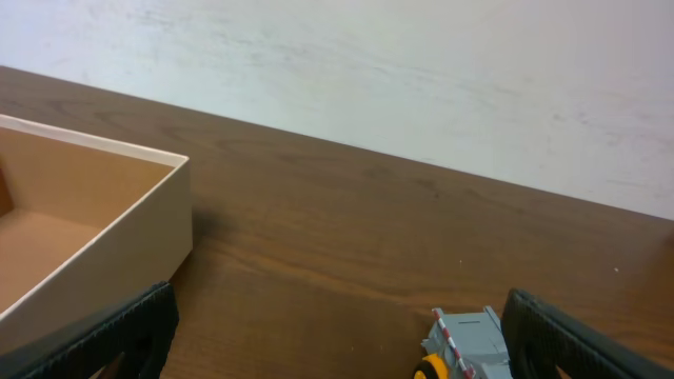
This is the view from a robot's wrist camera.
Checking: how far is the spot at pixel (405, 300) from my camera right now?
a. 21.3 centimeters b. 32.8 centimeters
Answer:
b.
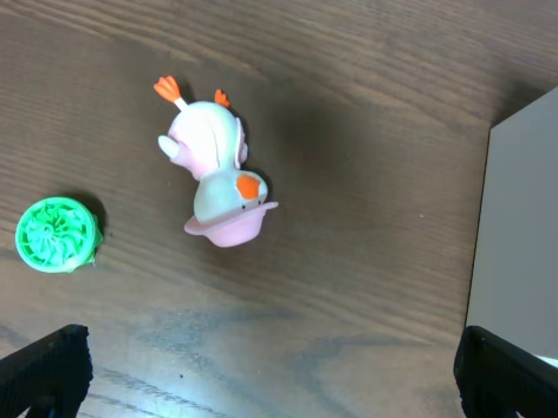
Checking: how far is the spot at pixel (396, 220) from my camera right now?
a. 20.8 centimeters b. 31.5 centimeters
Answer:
b.
